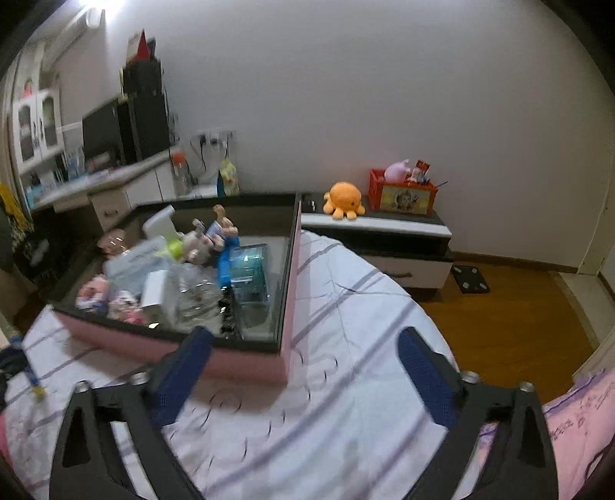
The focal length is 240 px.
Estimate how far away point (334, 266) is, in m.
0.275
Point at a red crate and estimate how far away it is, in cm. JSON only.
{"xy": [402, 194], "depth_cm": 102.1}
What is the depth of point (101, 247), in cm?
23.1
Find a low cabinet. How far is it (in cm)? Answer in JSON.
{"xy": [384, 227], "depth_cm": 96.2}
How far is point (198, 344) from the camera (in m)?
0.088
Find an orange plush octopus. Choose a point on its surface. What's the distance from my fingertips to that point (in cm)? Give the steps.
Where the fingertips would meet: pixel (304, 329), depth ≈ 12.9 cm
Orange plush octopus: pixel (343, 201), depth ≈ 99.8 cm
Ahead = object depth - fingertip depth = 99.8 - 12.9 = 86.9 cm
Right of the fingertips ≈ 17.7 cm
Down from the fingertips ≈ -30.8 cm
Distance = √(ahead² + right² + down²) = √(86.9² + 17.7² + (-30.8)²) = 93.9 cm
